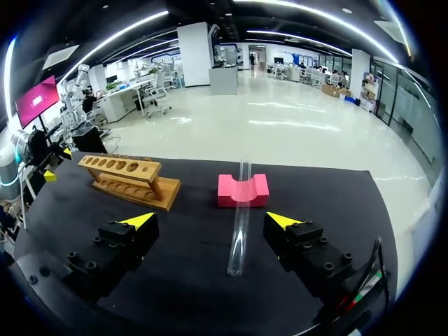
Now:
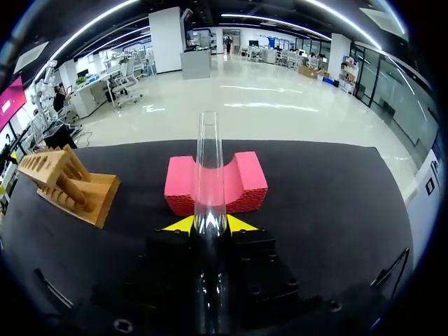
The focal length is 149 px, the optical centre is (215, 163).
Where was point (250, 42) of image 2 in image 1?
[276, 59]
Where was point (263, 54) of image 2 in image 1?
[288, 72]
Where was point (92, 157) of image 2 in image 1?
hidden
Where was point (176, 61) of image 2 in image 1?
[204, 76]
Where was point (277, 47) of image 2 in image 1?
[301, 64]
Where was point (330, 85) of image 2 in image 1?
[351, 103]
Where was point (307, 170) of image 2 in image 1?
[301, 186]
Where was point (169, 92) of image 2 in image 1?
[198, 106]
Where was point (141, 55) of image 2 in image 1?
[170, 68]
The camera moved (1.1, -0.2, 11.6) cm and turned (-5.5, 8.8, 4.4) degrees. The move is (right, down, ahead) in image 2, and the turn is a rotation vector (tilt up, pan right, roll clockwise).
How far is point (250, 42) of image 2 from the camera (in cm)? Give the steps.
Same point in image 1: (276, 59)
Lens distortion: too large to triangulate
Estimated depth ≈ 461.8 cm
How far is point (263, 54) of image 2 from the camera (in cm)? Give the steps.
Same point in image 1: (288, 72)
Lens distortion: too large to triangulate
Estimated depth ≈ 473.1 cm
